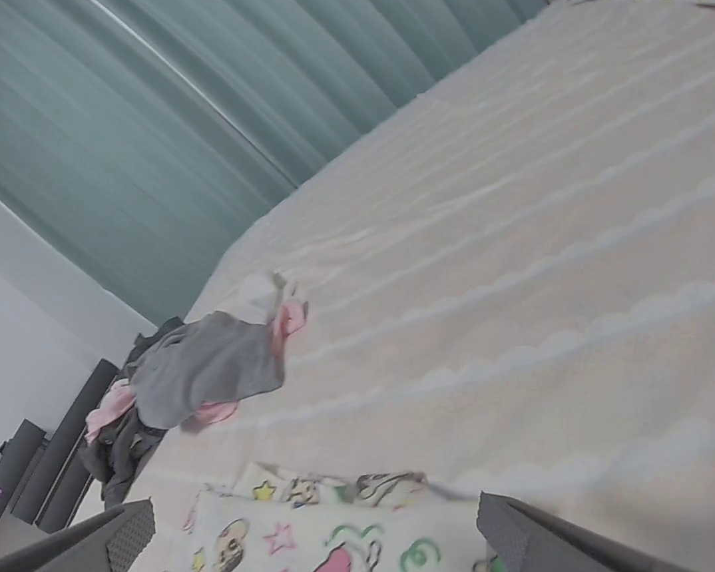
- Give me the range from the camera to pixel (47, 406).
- about 1.56 meters
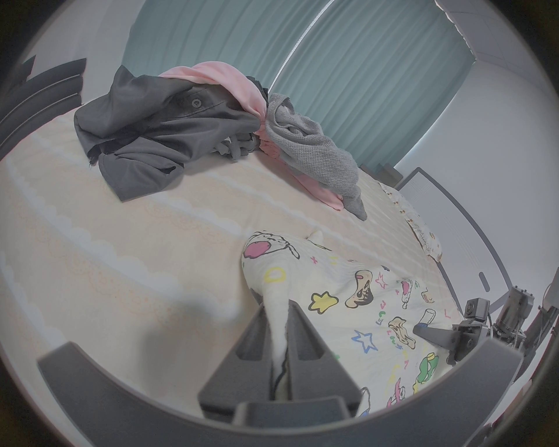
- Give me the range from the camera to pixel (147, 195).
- about 0.12 meters
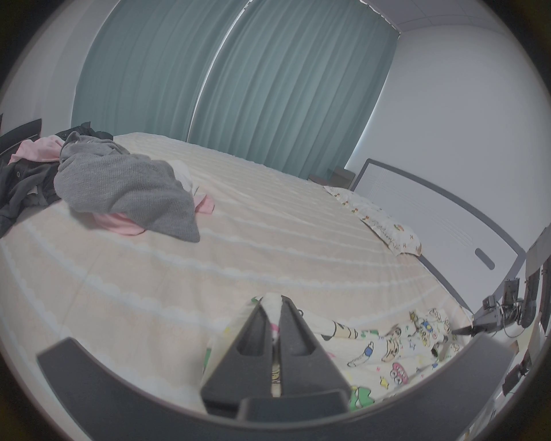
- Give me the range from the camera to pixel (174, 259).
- about 0.18 meters
